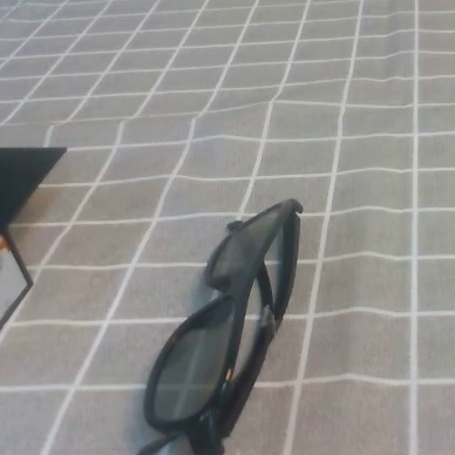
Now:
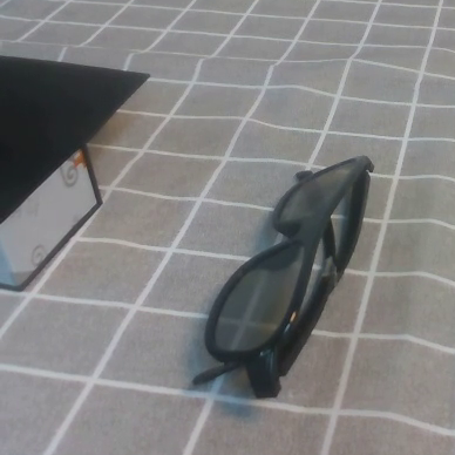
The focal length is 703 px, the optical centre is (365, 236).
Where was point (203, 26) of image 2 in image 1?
[123, 87]
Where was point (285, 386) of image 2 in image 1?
[231, 446]
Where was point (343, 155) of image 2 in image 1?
[272, 199]
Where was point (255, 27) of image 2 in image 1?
[175, 81]
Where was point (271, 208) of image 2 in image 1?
[205, 263]
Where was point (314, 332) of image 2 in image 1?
[257, 385]
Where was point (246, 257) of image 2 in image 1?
[183, 318]
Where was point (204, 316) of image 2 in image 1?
[144, 386]
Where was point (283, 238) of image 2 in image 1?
[218, 293]
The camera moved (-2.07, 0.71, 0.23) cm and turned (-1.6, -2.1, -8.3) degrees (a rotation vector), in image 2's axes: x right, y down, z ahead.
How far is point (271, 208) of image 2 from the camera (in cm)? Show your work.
Same point in image 1: (205, 263)
Lens distortion: small
With the camera's turn undone = (205, 263) rotated by (1.6, 2.1, 8.3) degrees = (231, 222)
Disparity in x = 231 - 271 = -40 px
Pixels from centre = 231 - 365 = -134 px
Depth = (focal length × move right - pixels from centre × move ahead) / disparity = (703 × (-2.07) - (-134) × 0.23) / (-40) = (-1455.21 - (-30.82)) / (-40) = -1424.39 / (-40) = 35.6 cm
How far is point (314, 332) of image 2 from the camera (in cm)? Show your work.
Same point in image 1: (257, 385)
Lens distortion: small
With the camera's turn undone = (257, 385) rotated by (1.6, 2.1, 8.3) degrees = (265, 349)
Disparity in x = 265 - 314 = -49 px
Pixels from centre = 265 - 365 = -100 px
Depth = (focal length × move right - pixels from centre × move ahead) / disparity = (703 × (-2.07) - (-100) × 0.23) / (-49) = (-1455.21 - (-23)) / (-49) = -1432.21 / (-49) = 29.2 cm
